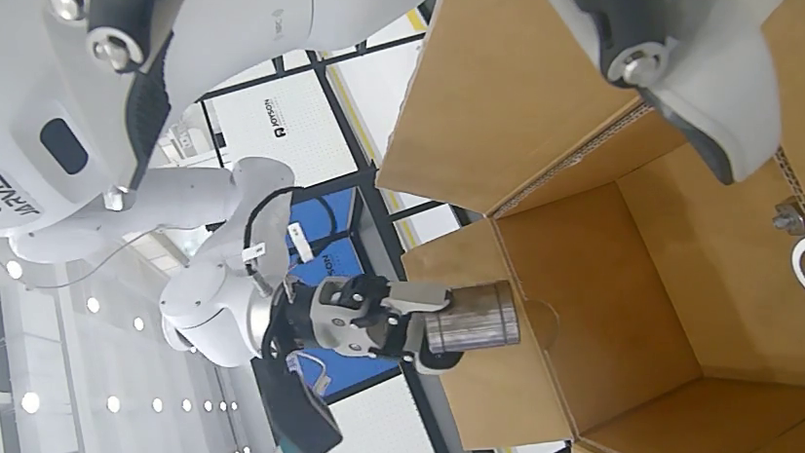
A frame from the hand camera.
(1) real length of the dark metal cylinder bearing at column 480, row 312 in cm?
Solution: 6.9cm
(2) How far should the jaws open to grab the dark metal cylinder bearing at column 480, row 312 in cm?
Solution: 4.9cm
